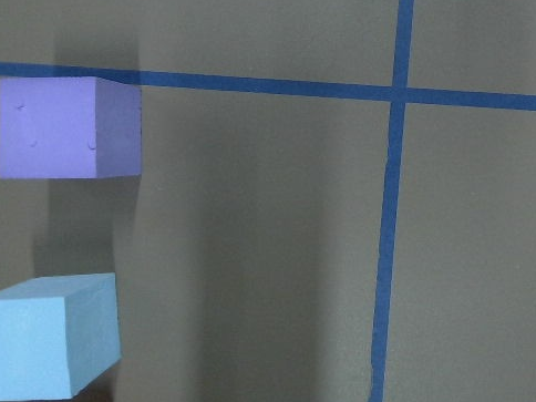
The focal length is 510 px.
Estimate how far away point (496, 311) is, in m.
0.344
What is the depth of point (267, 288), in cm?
35.4
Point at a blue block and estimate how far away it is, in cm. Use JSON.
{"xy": [45, 332], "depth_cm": 29.8}
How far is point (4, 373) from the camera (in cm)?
29.4
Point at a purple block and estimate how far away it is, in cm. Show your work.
Pixel: (65, 127)
Edges: (70, 78), (70, 177)
Span in the image = 177 - 78 = 99 px
Physical span ≈ 5.9 cm
Depth = focal length · physical span / span in the image = 510 · 5.9 / 99 = 30.4 cm
